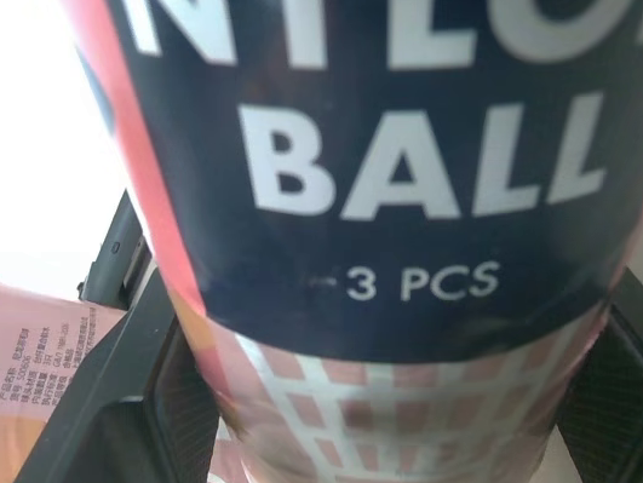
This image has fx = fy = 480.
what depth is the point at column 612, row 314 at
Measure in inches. Depth: 2.5 inches.
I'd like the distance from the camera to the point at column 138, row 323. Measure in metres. Somewhere near 0.065 metres.
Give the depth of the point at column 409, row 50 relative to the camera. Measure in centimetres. The camera is 3.8 centimetres from the point at column 409, row 50.
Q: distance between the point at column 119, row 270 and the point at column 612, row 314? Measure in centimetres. Just about 36.6 centimetres.
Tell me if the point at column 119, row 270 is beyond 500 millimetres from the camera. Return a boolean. false
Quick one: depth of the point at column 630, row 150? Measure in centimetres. Somewhere near 4.6 centimetres.
